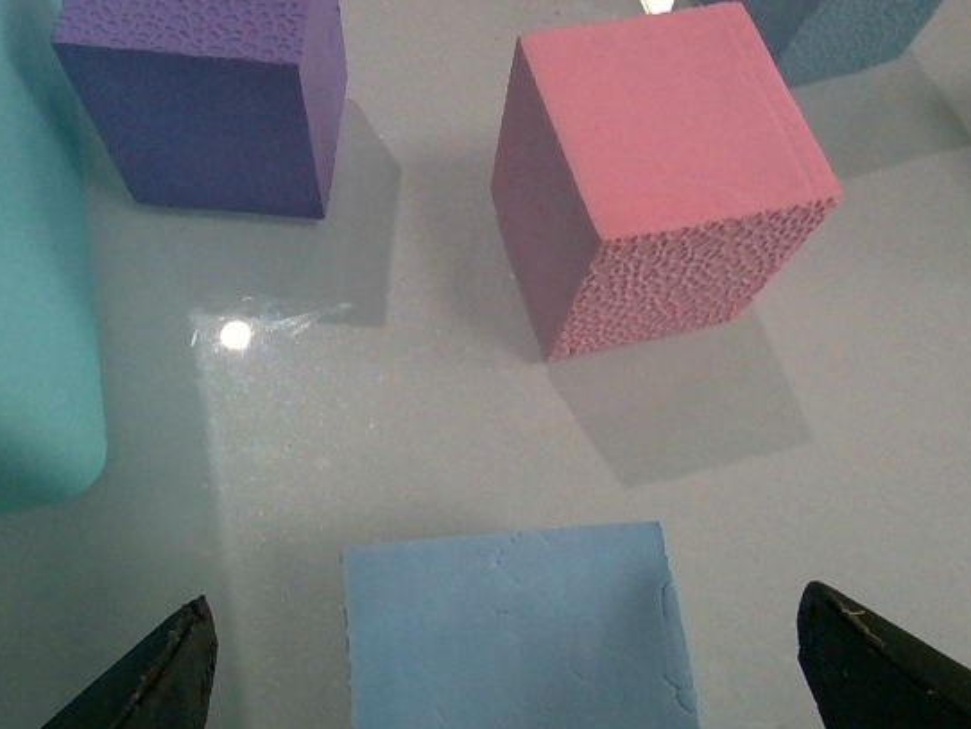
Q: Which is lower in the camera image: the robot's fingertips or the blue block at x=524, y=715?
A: the blue block at x=524, y=715
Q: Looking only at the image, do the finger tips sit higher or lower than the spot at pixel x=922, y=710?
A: higher
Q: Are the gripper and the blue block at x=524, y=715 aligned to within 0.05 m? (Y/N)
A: Y
